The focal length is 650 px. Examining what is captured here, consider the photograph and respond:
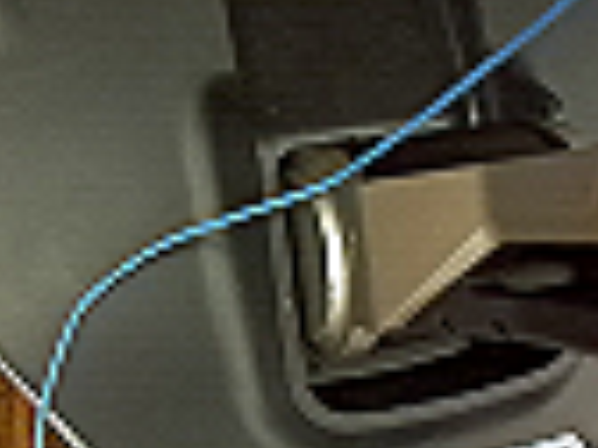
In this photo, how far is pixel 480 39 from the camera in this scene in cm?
48.7

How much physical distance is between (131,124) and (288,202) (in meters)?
0.13

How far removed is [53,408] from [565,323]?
28.0cm

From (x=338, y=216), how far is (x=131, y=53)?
0.572 ft

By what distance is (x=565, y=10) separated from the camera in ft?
1.68

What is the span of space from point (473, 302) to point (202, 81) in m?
0.22

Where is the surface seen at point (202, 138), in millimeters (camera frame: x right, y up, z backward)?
(-60, 53, -402)

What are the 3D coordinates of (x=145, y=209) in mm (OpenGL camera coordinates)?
(-93, 9, -389)

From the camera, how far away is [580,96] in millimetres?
510

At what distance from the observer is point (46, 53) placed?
386 mm

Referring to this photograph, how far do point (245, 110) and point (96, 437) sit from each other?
219 millimetres

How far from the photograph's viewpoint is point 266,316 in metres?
0.40

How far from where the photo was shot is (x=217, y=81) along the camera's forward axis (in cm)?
41.1

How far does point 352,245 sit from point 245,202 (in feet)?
0.31

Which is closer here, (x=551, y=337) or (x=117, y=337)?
(x=551, y=337)

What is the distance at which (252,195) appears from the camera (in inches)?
15.66

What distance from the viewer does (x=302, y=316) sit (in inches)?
14.78

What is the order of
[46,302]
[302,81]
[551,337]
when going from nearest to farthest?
[551,337] < [46,302] < [302,81]

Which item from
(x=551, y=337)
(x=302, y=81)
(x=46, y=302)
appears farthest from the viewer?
(x=302, y=81)

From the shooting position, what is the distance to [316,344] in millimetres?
368

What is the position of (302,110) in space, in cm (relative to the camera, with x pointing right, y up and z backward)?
(0.2, 8.0, -46.1)

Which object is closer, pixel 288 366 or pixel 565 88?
pixel 288 366
